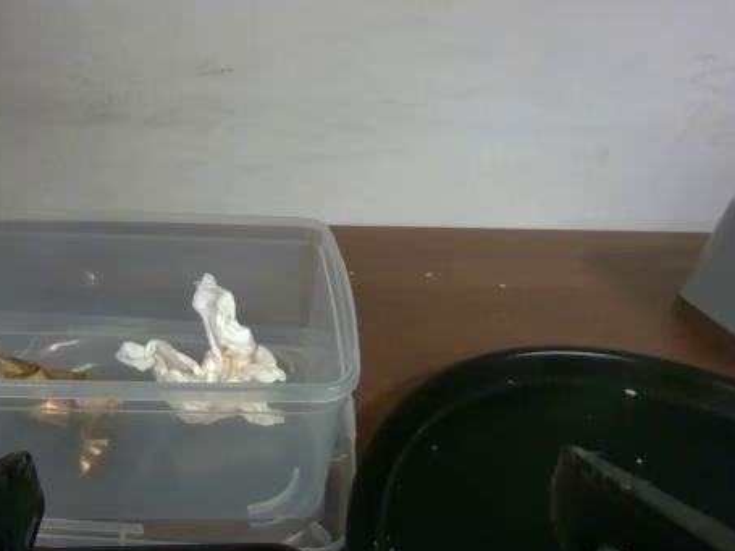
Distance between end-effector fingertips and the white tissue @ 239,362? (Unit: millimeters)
236
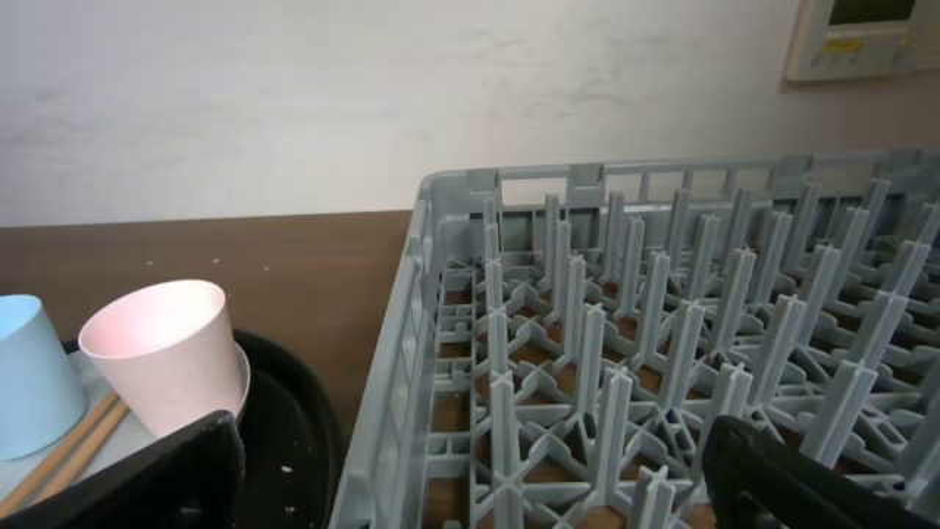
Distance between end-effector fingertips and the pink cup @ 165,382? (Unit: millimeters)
243
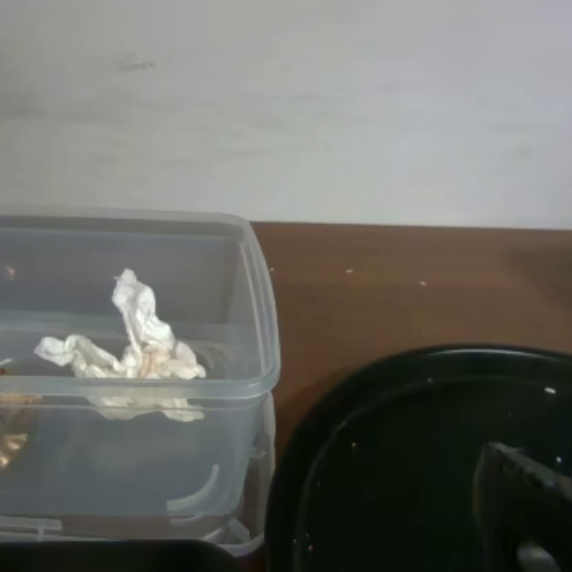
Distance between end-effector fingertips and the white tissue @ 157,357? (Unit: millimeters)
237
